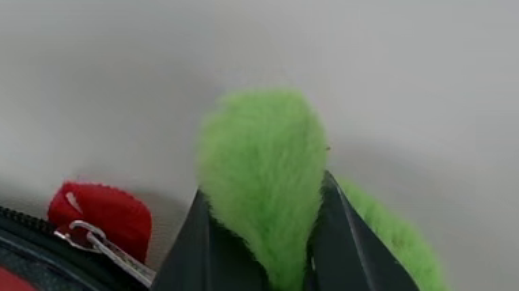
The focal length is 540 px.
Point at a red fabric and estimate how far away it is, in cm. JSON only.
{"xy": [103, 206], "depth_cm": 11.1}
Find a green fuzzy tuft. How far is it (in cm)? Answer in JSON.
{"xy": [261, 158], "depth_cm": 6.8}
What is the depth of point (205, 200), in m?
0.07
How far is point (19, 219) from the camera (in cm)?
11.1
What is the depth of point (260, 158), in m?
0.07
